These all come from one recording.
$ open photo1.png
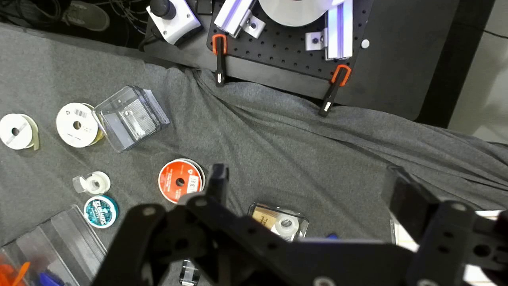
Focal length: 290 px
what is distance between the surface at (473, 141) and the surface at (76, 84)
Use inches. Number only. 34.3
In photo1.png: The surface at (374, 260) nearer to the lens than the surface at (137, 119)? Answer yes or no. yes
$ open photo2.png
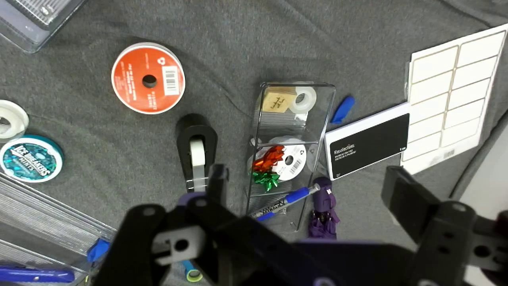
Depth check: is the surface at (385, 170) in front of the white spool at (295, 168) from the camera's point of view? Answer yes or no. no
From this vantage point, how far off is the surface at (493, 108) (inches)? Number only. 27.8
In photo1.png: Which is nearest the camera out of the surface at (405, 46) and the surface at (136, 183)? surface at (405, 46)
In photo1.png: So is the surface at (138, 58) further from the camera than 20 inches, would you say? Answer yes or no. yes
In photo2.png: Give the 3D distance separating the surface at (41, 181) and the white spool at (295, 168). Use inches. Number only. 17.0
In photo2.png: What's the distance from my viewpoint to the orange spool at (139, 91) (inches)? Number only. 16.5
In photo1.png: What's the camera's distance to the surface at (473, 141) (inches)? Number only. 23.7
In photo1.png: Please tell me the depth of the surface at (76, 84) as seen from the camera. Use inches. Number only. 26.2
